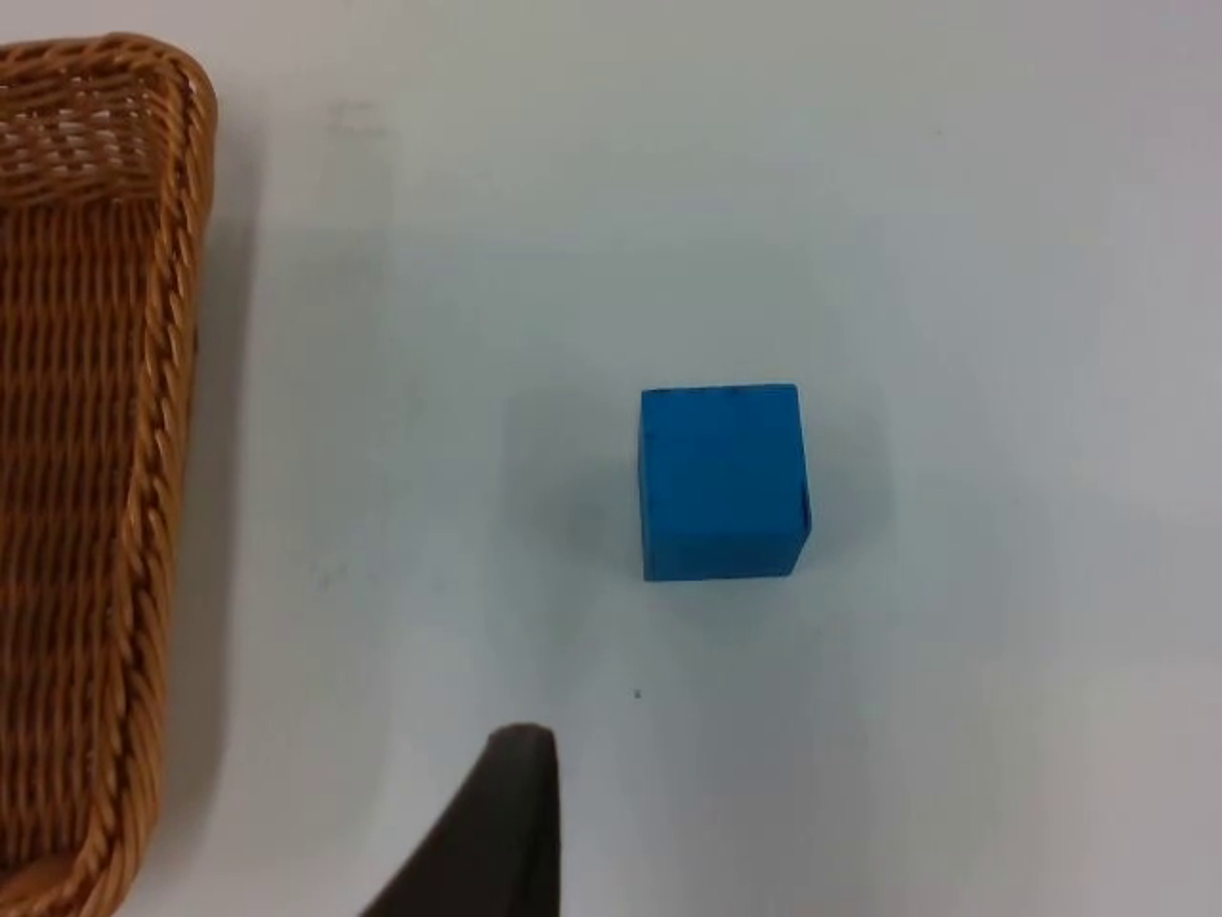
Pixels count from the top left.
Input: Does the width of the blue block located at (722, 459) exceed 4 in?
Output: No
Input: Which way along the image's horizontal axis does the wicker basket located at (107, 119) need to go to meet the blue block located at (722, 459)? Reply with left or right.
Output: Right
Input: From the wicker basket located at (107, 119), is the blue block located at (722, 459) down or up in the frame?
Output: Down
